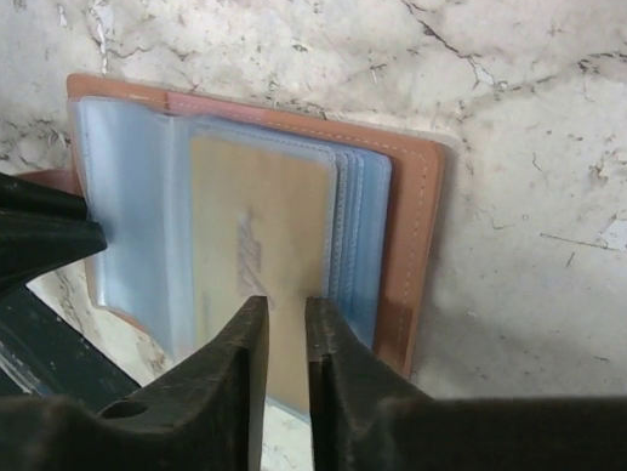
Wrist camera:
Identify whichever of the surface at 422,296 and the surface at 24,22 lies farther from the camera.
the surface at 24,22
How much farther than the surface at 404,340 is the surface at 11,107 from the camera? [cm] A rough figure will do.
9cm
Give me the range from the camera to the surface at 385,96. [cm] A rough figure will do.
14cm
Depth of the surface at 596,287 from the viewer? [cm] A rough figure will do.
13cm
